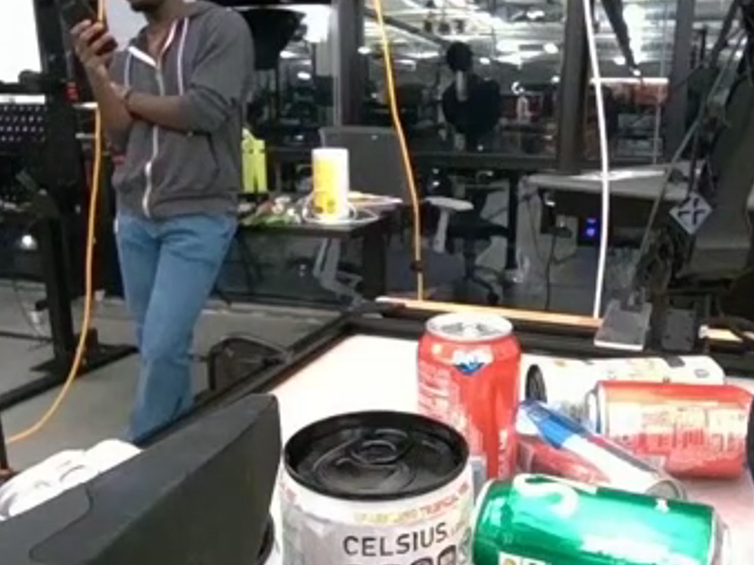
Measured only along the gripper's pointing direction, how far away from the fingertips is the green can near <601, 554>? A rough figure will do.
Looks like 19 centimeters.

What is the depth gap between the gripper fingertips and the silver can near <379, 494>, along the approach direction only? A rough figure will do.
7 centimeters forward.

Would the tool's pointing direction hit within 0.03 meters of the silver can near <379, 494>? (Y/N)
N

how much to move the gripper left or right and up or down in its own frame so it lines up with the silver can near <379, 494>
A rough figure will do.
It's 3 centimeters left and 7 centimeters down.

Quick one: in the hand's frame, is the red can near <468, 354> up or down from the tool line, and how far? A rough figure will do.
It's 12 centimeters down in the gripper's frame.

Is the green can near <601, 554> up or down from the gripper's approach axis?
Go down.

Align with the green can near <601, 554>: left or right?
Right!

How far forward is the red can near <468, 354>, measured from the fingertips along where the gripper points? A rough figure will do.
Estimated 29 centimeters.

